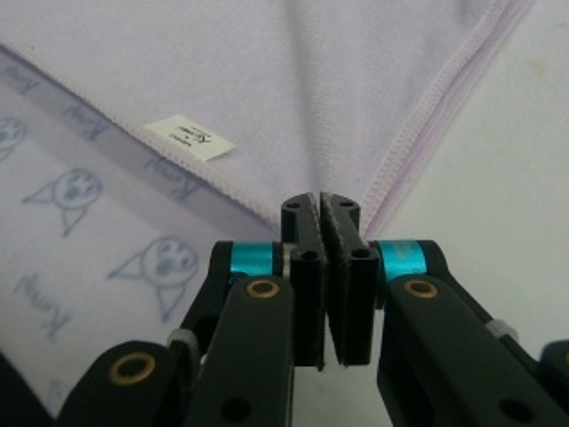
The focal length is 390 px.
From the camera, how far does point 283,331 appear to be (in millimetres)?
61

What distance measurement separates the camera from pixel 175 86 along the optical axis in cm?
17.8

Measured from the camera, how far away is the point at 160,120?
167 millimetres

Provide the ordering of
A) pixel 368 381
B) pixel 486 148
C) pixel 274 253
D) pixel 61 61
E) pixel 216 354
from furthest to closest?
pixel 61 61 > pixel 486 148 > pixel 368 381 > pixel 274 253 > pixel 216 354

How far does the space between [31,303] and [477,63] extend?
0.202 metres

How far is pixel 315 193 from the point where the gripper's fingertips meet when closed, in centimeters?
2.6

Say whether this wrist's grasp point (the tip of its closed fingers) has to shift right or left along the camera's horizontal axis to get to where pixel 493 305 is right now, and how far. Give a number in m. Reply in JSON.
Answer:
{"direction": "right", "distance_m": 0.057}

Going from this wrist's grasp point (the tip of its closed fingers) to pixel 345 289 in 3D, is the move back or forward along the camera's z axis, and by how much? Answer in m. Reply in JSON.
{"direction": "back", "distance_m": 0.034}

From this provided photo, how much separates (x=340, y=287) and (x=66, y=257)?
103 millimetres

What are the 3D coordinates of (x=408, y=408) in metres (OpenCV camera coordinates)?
(0.021, 0.034, 0.067)

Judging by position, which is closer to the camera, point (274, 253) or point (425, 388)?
point (425, 388)

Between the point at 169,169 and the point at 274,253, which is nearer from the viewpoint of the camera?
the point at 274,253

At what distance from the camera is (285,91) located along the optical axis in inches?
6.76

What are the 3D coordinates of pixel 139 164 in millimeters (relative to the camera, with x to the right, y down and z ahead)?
(-59, -20, 155)

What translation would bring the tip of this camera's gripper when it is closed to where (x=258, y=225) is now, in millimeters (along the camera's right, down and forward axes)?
(-15, -3, 16)

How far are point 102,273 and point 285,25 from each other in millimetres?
147

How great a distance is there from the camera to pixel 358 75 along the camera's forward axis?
17.3 cm

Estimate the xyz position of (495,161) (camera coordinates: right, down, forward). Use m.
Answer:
(0.079, -0.020, 0.145)

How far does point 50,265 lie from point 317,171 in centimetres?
10.1

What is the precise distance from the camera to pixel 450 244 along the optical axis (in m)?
0.130

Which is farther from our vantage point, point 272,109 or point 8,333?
point 272,109

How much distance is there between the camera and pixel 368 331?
0.080m

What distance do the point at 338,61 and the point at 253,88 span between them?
4.2 centimetres

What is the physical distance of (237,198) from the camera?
5.16 inches

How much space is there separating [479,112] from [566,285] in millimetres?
74

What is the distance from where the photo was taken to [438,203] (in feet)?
0.452

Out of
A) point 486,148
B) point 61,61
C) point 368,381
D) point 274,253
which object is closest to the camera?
point 274,253
